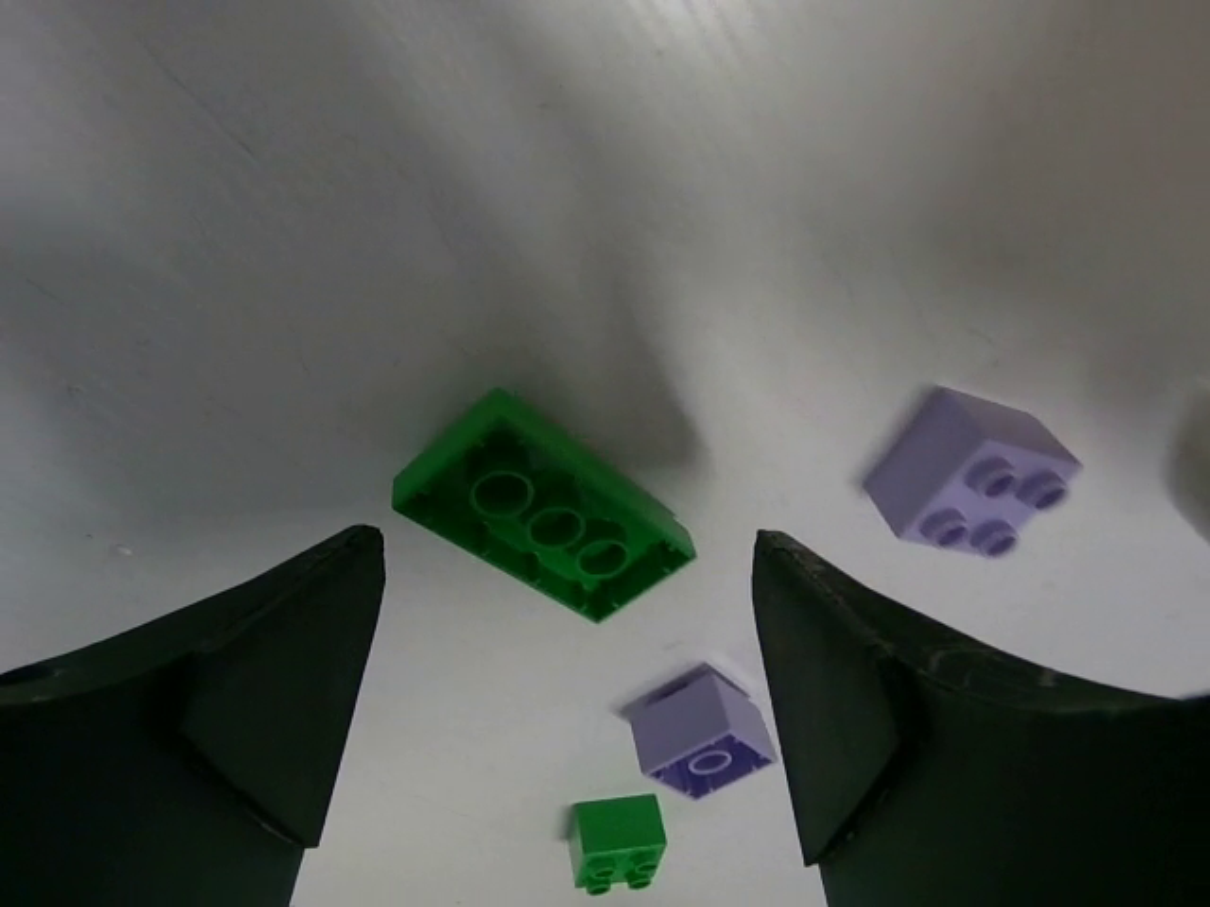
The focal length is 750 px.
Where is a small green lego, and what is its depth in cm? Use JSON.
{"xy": [619, 841], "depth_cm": 27.0}
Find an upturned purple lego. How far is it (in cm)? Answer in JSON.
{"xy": [702, 739], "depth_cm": 21.5}
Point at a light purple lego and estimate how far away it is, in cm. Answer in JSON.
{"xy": [970, 475], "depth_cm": 16.1}
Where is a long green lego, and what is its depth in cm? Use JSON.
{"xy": [543, 530], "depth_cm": 16.6}
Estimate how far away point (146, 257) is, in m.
0.12
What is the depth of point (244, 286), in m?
0.13
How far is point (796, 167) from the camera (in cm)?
12.9
